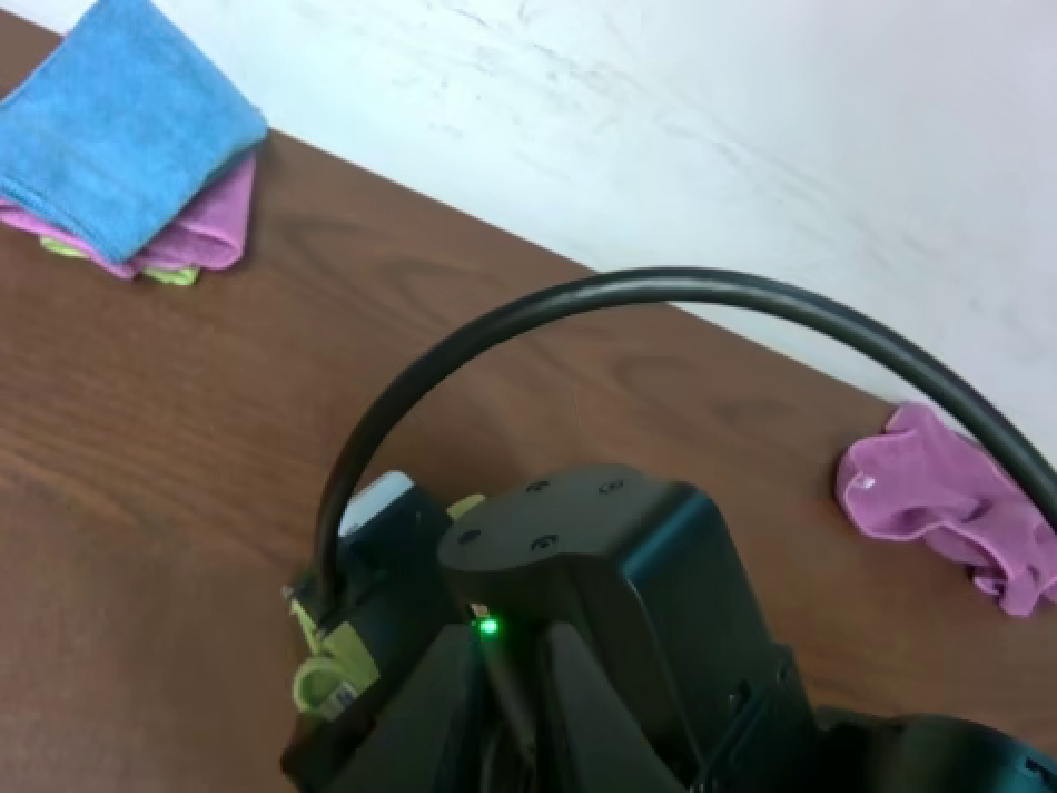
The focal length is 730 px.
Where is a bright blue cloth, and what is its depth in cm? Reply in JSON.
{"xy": [125, 123], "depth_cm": 42.0}
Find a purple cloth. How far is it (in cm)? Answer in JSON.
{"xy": [926, 488], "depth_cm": 66.4}
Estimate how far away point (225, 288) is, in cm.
48.9
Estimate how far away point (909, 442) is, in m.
0.699
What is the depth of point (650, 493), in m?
0.165
